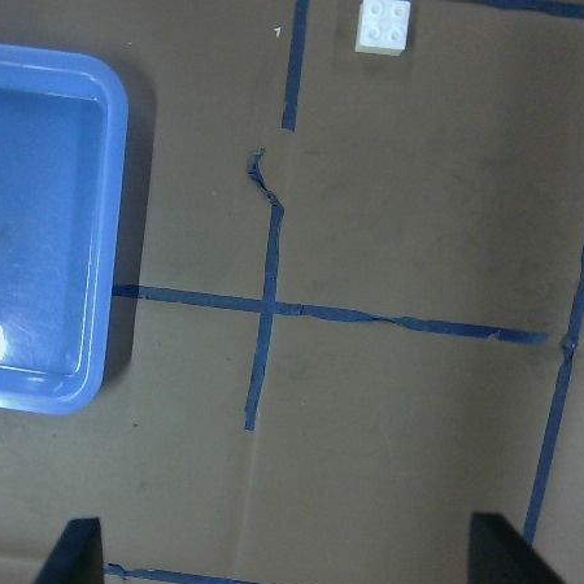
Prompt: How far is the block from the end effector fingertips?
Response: About 15.0 inches

